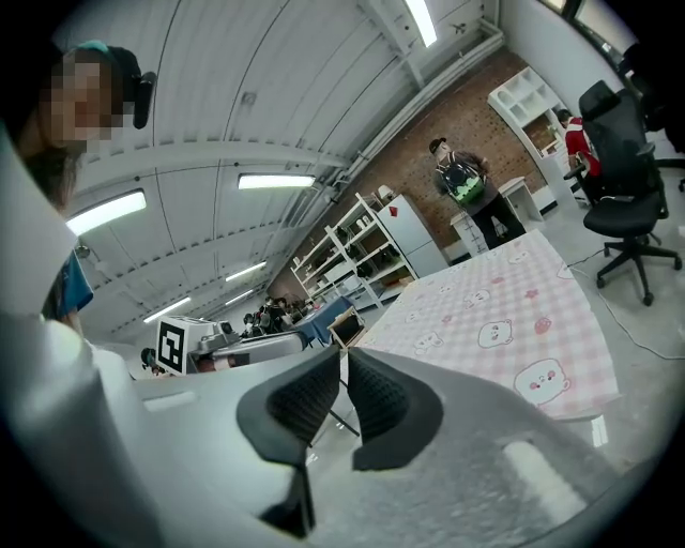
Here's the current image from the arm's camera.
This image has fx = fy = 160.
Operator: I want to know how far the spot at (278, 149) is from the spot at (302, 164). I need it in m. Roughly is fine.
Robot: about 0.6 m
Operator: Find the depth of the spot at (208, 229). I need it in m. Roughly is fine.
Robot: about 2.1 m
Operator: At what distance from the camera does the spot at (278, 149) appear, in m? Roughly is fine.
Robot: about 1.6 m
